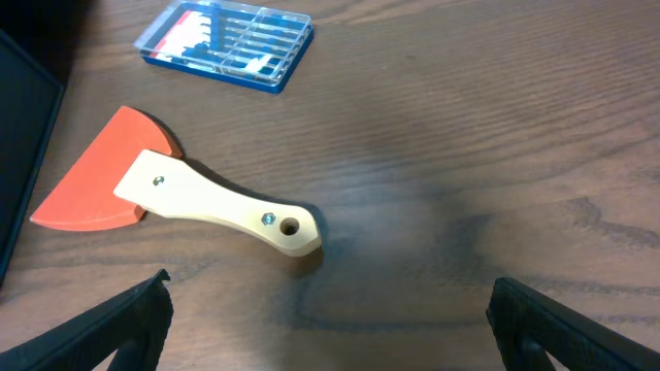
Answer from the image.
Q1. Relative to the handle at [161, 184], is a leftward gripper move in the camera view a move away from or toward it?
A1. toward

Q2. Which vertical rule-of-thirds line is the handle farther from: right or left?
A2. right

